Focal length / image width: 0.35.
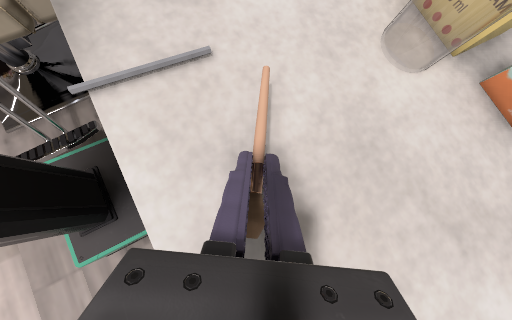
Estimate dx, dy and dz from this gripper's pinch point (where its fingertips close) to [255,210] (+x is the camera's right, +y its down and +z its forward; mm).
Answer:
(-2, 39, -15)

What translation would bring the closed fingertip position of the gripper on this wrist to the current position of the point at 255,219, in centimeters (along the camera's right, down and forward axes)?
(-0.2, 4.5, -1.8)

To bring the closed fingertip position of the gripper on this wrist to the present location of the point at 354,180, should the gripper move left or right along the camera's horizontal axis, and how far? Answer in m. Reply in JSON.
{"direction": "right", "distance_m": 0.109}

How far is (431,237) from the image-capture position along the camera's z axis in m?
0.214

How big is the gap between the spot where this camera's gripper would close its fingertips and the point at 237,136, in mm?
56

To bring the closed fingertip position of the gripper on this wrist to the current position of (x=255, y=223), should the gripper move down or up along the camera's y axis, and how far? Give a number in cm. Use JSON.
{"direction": "down", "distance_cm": 4.8}

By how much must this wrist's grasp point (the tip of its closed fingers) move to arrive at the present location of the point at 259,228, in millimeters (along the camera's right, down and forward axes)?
(1, 53, -17)

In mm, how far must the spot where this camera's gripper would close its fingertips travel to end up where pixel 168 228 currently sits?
108

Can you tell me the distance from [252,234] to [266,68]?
15.3cm

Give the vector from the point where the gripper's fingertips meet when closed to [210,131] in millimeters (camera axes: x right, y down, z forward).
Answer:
(-51, -32, 41)

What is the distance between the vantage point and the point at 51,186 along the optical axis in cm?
49.1

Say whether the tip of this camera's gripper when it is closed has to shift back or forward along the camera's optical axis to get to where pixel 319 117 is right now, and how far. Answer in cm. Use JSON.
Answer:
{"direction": "forward", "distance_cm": 6.0}

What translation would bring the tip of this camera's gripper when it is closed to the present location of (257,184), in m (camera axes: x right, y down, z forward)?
(-0.001, 0.019, -0.009)

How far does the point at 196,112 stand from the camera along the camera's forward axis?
0.695 feet

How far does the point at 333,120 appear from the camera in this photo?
23.0 cm

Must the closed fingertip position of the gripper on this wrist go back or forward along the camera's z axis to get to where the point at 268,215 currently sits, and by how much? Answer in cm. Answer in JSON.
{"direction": "back", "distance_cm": 7.1}

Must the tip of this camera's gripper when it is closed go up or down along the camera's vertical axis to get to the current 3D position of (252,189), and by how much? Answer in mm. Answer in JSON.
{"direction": "down", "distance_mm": 23}

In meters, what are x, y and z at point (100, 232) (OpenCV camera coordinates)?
(-0.535, 0.249, 0.664)
